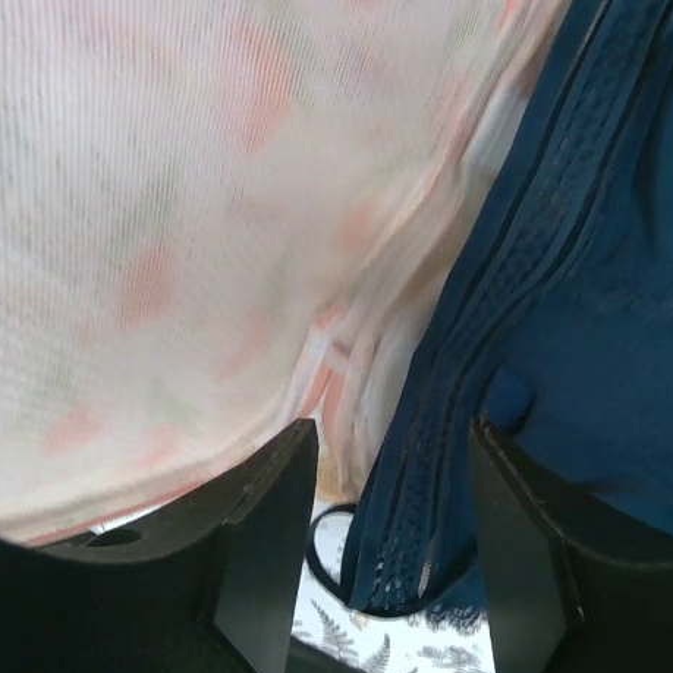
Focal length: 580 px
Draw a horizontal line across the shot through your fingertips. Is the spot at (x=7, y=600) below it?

Yes.

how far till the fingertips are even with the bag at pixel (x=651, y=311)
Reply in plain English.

The bag at pixel (x=651, y=311) is 3.1 centimetres ahead.

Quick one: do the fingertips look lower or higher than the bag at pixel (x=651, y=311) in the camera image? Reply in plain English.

The fingertips are lower in the camera image.

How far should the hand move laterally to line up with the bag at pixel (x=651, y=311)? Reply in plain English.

From here, 7.2 centimetres to the right.

